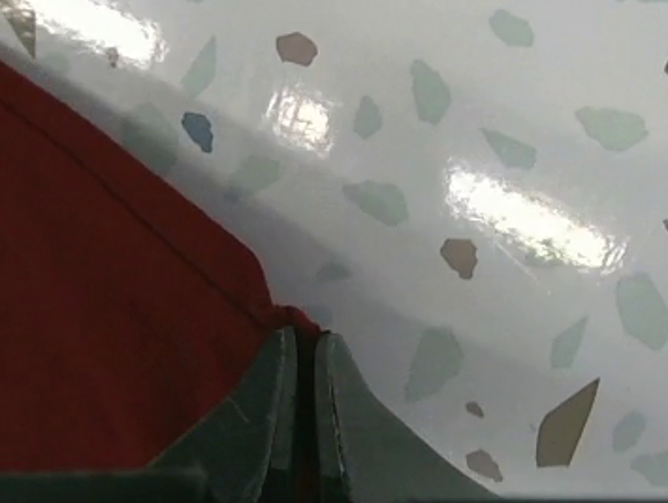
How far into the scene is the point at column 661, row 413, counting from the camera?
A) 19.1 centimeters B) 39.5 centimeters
A) 19.1 centimeters
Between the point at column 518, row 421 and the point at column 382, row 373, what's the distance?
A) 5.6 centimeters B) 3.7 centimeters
B) 3.7 centimeters
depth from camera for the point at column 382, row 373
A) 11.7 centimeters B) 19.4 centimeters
B) 19.4 centimeters
